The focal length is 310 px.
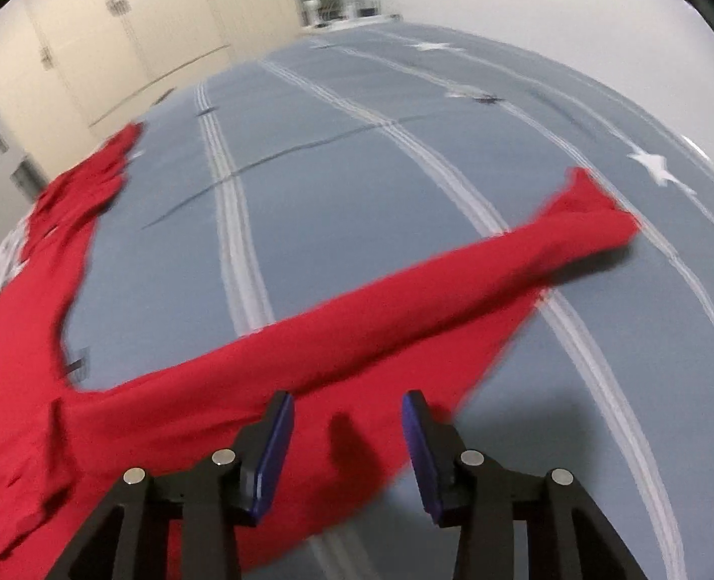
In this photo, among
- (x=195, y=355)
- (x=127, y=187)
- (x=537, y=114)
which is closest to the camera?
(x=195, y=355)

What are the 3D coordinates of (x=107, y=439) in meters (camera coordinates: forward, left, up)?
(0.142, 0.171, -0.098)

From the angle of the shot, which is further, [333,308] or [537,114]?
[537,114]

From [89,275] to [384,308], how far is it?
0.32 meters

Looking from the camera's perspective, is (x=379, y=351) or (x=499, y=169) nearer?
(x=379, y=351)

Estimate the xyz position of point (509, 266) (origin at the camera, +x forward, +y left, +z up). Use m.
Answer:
(0.155, -0.083, 0.014)

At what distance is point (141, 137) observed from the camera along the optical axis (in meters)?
0.47

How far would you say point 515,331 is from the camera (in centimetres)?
15.3

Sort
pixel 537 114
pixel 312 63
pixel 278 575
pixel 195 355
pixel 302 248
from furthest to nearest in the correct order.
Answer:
pixel 312 63 → pixel 537 114 → pixel 302 248 → pixel 195 355 → pixel 278 575

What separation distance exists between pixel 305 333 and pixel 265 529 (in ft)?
0.34

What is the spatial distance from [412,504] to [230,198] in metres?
0.27

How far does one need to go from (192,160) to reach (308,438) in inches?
13.91

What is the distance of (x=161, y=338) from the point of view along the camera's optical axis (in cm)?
18.4

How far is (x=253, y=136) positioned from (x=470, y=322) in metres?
0.32

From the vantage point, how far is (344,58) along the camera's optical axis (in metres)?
0.48

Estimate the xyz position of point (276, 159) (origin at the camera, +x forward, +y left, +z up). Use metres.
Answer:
(0.280, 0.078, 0.130)

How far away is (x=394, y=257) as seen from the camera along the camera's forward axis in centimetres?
19.1

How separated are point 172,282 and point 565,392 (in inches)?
10.77

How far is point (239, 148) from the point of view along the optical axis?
12.34 inches

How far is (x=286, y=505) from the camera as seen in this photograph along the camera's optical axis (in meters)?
0.12

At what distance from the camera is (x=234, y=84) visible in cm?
50.7

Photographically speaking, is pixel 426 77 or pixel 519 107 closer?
pixel 519 107

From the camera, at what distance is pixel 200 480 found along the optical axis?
0.06 m
